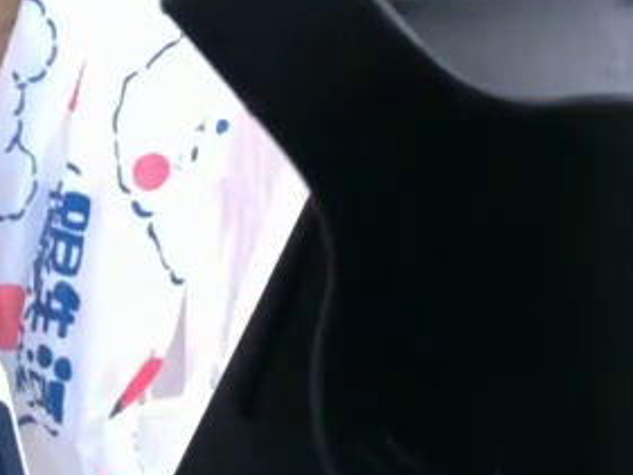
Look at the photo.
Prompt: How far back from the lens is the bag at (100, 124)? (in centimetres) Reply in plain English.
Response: From where the picture was taken, the bag at (100, 124) is about 27.7 centimetres away.

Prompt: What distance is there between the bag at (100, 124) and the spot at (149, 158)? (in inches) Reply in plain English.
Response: The actual distance between the bag at (100, 124) and the spot at (149, 158) is close to 0.9 inches.

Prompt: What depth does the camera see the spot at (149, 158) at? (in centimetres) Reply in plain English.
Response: The depth of the spot at (149, 158) is 27.5 centimetres.

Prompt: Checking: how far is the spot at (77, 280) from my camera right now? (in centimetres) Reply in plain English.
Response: Measured from the camera, the spot at (77, 280) is 29.1 centimetres away.

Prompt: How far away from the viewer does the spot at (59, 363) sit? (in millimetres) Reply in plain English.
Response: The distance from the camera to the spot at (59, 363) is 300 millimetres.

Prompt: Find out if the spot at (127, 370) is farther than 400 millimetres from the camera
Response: no

